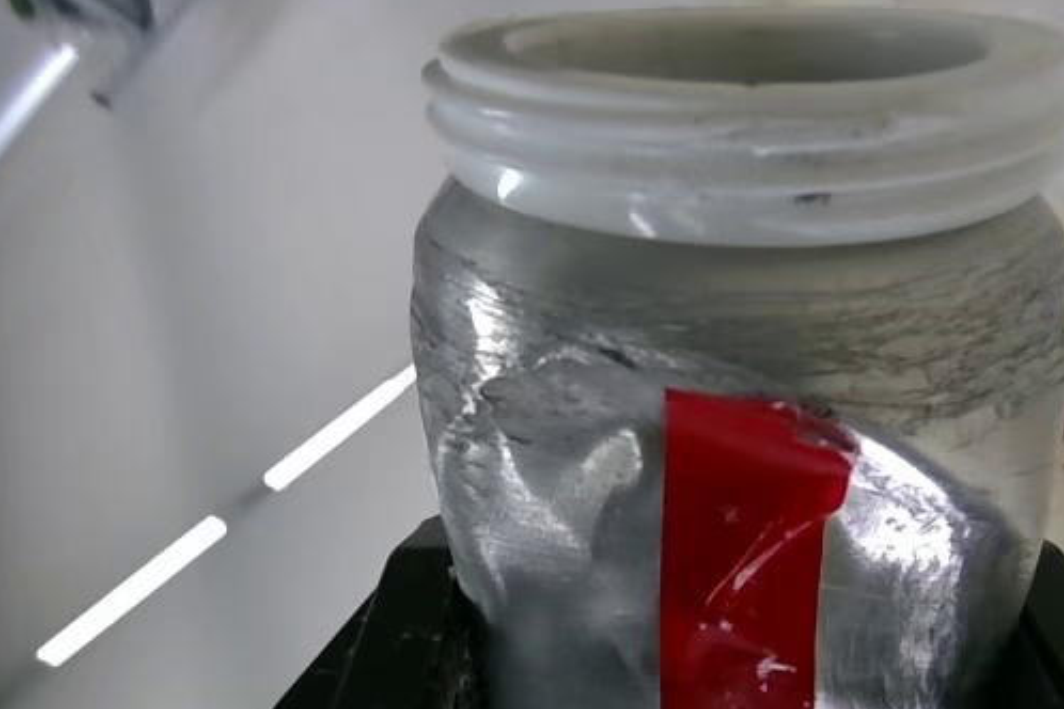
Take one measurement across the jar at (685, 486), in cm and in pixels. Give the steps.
Real size: about 4.7 cm
Edge pixels: (436, 484), (1047, 491)
Size in the image = sqrt((1047 - 436)^2 + (491 - 484)^2) = 611 px
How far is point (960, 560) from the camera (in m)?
0.06
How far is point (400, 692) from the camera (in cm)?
6.3
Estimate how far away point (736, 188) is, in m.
0.05
